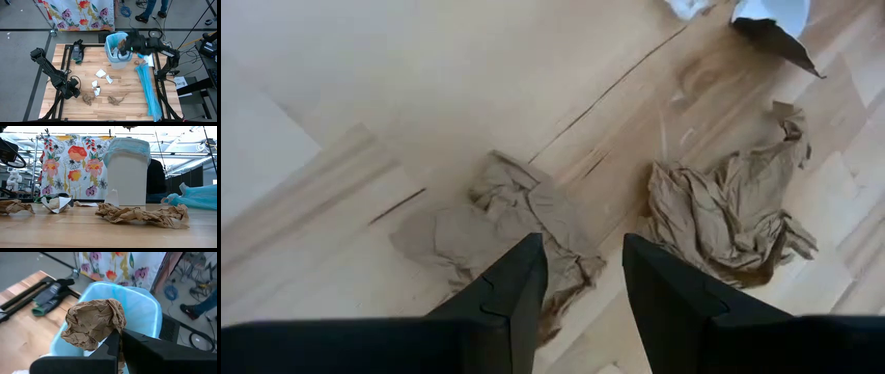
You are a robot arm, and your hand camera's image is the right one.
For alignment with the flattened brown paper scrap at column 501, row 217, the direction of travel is left.
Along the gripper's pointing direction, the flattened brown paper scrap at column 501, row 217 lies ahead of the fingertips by 2.8cm.
